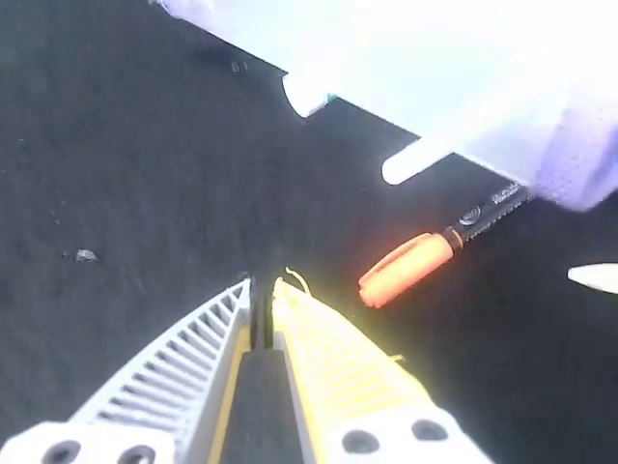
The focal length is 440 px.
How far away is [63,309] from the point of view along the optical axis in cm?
20.4

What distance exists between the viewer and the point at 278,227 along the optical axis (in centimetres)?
21.0

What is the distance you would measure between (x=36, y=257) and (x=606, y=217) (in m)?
0.27

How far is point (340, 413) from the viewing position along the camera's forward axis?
0.08m

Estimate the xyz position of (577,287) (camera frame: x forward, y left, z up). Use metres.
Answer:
(0.184, -0.117, -0.026)

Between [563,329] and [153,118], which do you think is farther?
[153,118]

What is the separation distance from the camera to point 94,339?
196mm

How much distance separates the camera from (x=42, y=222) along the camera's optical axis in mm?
224

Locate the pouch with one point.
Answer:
[454, 68]

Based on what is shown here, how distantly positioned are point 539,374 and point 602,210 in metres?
0.08

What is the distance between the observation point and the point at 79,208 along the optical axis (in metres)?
0.23

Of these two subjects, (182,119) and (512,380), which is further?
(182,119)

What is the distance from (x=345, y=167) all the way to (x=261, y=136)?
1.92 inches

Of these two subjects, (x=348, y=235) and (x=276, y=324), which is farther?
(x=348, y=235)

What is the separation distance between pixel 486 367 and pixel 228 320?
4.61 inches

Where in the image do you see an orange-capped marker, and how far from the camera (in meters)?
(406, 272), 0.182 meters

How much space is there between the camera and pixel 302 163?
0.22 metres

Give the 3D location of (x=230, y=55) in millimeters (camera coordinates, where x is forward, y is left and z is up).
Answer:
(255, 40, 99)

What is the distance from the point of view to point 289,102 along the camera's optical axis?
0.777 feet
